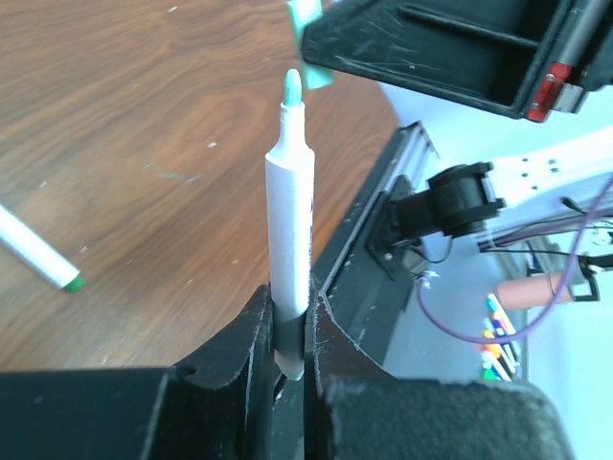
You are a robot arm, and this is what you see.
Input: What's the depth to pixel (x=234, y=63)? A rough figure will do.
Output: Around 40 cm.
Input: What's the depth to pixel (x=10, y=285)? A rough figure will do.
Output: Around 21 cm.
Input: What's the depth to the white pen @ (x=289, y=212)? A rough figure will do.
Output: Around 9 cm.
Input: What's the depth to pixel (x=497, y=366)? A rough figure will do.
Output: Around 68 cm.
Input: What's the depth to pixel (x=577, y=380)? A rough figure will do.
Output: Around 227 cm.
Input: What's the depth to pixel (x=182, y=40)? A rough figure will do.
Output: Around 35 cm.
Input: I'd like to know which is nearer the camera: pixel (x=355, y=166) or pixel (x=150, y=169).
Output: Pixel (x=150, y=169).
